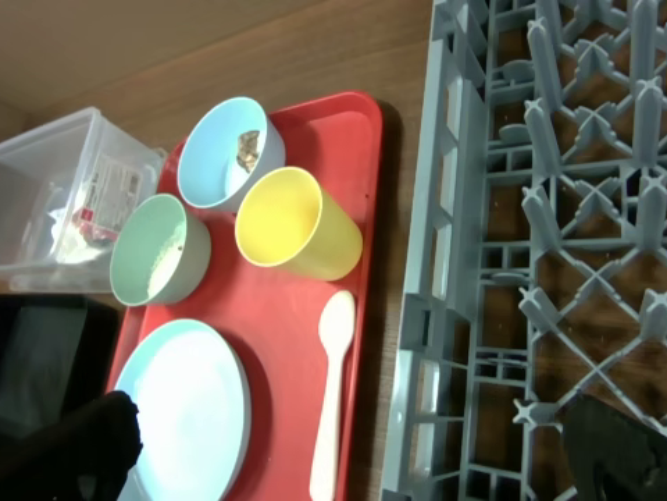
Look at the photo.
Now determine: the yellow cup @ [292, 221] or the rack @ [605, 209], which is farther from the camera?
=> Probably the yellow cup.
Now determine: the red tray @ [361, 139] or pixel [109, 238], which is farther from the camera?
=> Probably pixel [109, 238].
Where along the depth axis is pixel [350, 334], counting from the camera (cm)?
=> 35.0 cm.
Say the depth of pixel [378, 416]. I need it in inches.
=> It's roughly 12.8 in from the lens.
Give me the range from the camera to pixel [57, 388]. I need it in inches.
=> Pixel [57, 388] sits about 21.8 in away.
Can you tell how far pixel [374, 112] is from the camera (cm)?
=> I'd say 39.6 cm.
